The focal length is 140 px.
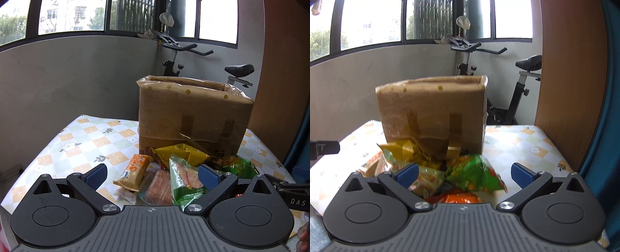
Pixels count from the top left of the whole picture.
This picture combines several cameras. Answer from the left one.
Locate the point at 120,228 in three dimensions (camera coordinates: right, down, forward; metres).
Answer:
(-0.013, 0.038, 0.046)

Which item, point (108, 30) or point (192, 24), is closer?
point (108, 30)

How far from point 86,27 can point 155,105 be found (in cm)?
127.7

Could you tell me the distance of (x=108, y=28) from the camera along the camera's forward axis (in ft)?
3.653

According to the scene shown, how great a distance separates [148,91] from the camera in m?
0.293

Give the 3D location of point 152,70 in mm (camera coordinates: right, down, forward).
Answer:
(-16, -692, 1601)

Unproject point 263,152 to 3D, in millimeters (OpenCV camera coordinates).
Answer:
(422, 86, 440)

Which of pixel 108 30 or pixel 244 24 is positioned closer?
pixel 244 24

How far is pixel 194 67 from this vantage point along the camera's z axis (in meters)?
1.350

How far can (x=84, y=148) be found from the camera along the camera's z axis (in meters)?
0.415

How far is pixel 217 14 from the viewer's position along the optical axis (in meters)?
1.044

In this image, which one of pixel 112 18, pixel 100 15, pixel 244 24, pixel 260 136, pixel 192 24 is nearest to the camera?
pixel 260 136

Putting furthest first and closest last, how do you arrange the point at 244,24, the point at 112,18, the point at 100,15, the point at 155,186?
the point at 112,18 > the point at 100,15 > the point at 244,24 > the point at 155,186

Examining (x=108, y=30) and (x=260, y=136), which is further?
(x=108, y=30)

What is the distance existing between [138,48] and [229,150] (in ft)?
4.602

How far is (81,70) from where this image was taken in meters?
1.005

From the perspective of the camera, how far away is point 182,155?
27.5 centimetres

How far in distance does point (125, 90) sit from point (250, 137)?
1.227m

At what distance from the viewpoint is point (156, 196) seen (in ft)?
0.862

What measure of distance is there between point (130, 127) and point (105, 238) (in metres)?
0.499

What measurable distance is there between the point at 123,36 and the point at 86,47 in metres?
0.392

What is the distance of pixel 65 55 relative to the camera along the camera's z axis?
0.844m

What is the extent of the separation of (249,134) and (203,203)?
62.8cm
